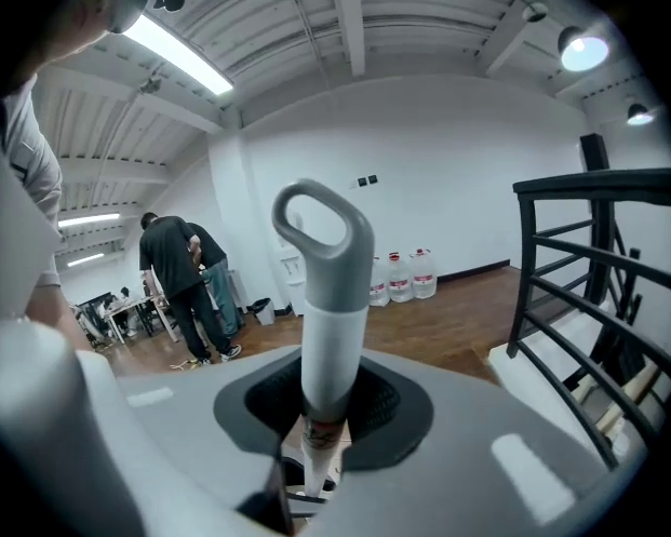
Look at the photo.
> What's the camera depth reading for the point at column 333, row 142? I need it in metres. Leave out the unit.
1.66
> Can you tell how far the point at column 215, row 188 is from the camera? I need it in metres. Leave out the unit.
1.78
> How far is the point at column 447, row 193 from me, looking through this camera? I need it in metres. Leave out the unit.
1.63
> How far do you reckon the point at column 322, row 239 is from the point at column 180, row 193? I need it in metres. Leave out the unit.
2.71
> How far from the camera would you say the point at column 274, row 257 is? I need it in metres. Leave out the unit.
2.06
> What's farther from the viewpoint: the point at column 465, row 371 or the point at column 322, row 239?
point at column 322, row 239
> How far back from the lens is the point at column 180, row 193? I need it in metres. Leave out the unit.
2.03
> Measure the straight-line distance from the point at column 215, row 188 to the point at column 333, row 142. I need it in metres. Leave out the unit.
1.68
